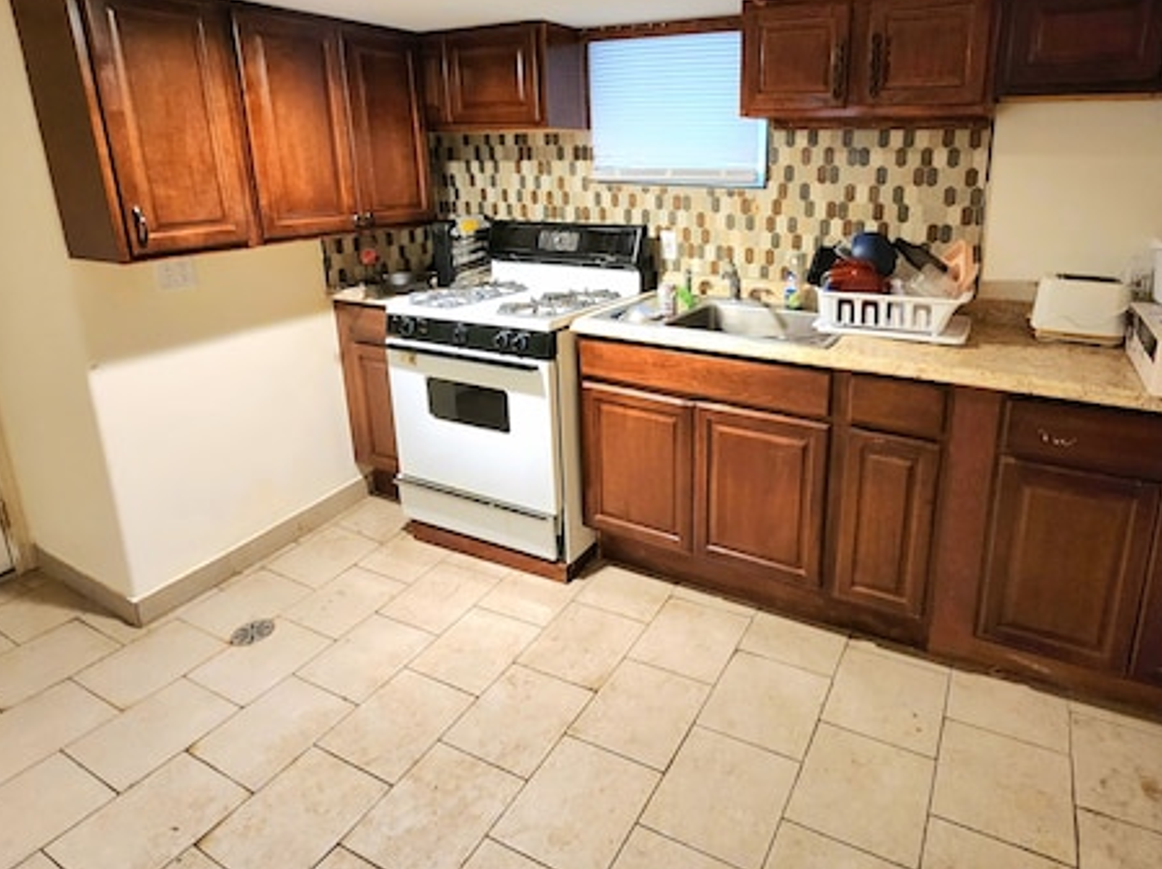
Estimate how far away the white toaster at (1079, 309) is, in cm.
209.0
